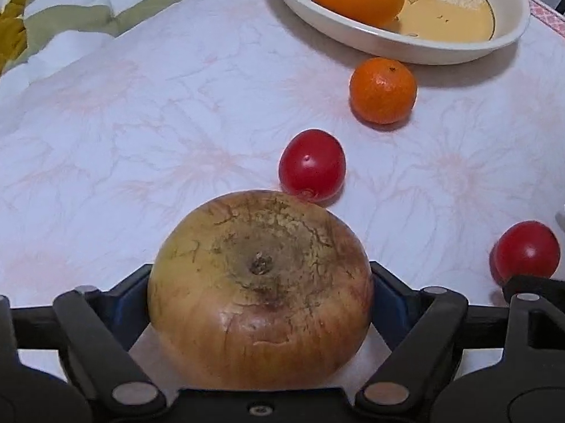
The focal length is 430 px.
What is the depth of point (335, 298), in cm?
10.9
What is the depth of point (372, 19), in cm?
23.1
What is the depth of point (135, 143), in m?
0.213
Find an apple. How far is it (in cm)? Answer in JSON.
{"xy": [260, 291], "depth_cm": 10.8}
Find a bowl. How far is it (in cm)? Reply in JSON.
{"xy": [396, 45], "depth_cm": 21.6}
